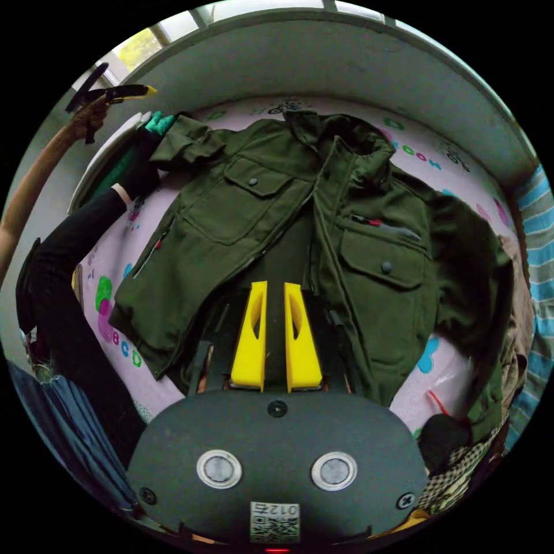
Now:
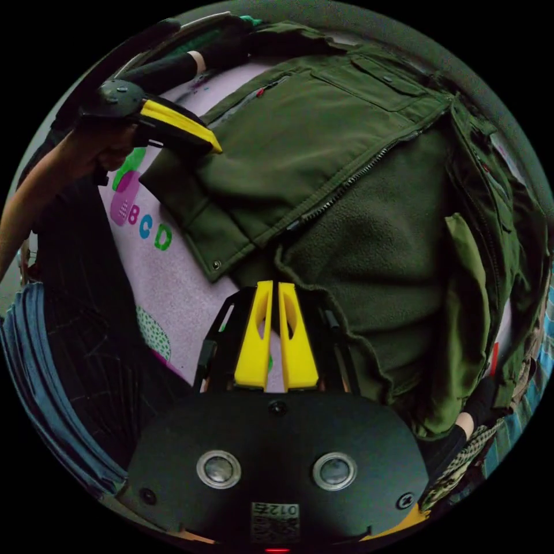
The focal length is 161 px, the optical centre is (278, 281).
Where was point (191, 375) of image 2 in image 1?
hidden
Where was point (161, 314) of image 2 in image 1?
[145, 401]
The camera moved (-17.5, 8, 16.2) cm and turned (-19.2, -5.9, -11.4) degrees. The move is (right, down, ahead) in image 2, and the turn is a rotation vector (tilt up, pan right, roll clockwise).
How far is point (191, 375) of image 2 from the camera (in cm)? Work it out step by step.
Same point in image 1: hidden, so can't triangulate
Depth by eye ≈ 20.2 cm
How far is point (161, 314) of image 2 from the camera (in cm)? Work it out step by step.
Same point in image 1: (145, 401)
Lens distortion: too large to triangulate
Depth by eye ≈ 19.7 cm
